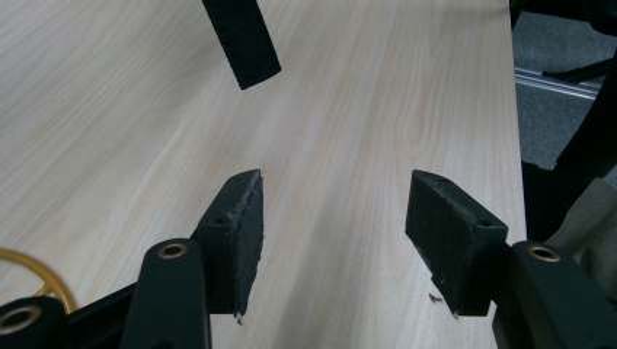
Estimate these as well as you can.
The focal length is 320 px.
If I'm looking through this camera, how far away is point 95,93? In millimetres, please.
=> 233
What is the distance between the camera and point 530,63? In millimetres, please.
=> 1268
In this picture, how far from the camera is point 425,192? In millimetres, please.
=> 92
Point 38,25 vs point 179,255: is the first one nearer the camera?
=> no
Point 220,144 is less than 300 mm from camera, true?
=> yes
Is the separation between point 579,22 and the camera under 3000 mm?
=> yes
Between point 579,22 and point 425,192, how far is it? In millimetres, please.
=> 1915
